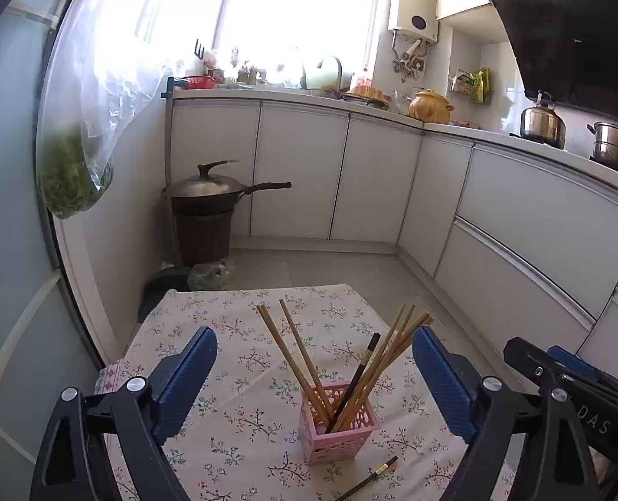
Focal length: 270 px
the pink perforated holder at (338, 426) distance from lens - 27.1cm
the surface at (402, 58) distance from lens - 139.0cm
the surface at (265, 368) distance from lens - 40.8cm
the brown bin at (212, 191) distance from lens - 87.6cm
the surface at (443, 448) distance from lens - 28.4cm
